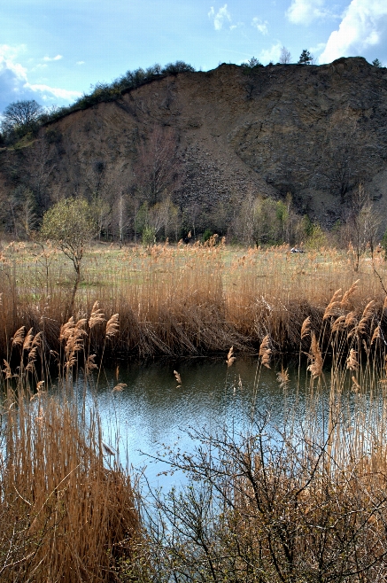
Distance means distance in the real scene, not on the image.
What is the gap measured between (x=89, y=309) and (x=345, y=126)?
107 feet

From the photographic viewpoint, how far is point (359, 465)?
11.5ft

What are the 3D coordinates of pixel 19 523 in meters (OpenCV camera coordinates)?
(-0.87, 1.16, 2.72)

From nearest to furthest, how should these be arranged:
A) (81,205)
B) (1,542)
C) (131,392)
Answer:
1. (1,542)
2. (131,392)
3. (81,205)

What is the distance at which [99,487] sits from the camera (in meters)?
3.20

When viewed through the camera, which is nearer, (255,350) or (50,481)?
(50,481)

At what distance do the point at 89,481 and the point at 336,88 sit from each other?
128 ft

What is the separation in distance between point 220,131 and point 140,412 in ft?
108

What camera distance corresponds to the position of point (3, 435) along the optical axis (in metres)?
3.59

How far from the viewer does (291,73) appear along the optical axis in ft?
126

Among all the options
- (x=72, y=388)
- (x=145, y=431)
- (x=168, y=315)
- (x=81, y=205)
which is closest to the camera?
(x=72, y=388)

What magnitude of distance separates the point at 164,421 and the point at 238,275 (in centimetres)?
377

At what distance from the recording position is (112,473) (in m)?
3.40

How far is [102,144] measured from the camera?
34664 mm

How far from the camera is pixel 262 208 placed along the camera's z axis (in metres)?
28.6

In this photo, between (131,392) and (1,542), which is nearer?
(1,542)

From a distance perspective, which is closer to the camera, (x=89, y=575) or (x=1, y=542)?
(x=1, y=542)

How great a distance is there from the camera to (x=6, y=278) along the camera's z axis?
8.08 m

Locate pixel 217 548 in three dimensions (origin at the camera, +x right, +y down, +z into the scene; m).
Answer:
(0.11, 1.22, 2.60)

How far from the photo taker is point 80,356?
26.7ft

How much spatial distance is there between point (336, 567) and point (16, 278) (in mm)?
7249

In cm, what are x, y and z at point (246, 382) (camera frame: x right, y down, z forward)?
(72, 124, 744)

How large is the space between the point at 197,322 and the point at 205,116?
31191 mm
